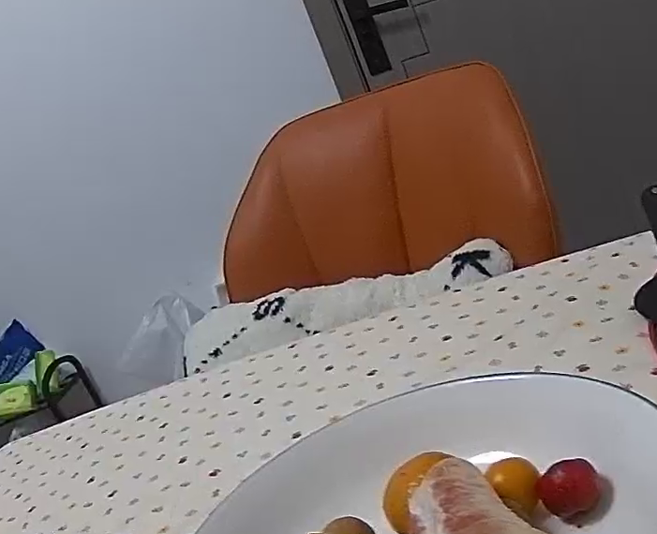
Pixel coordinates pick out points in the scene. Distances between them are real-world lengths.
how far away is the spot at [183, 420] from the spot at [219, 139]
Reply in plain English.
The 3D distance between the spot at [219, 139] and the spot at [183, 420] comes to 1.342 meters.
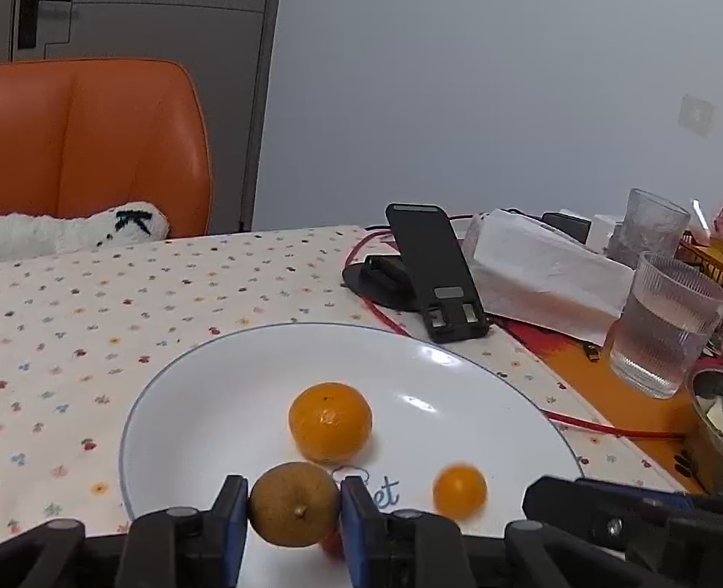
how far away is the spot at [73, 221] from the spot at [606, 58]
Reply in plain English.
The 3D distance between the spot at [606, 58] and the spot at [73, 221] comes to 0.856 meters.
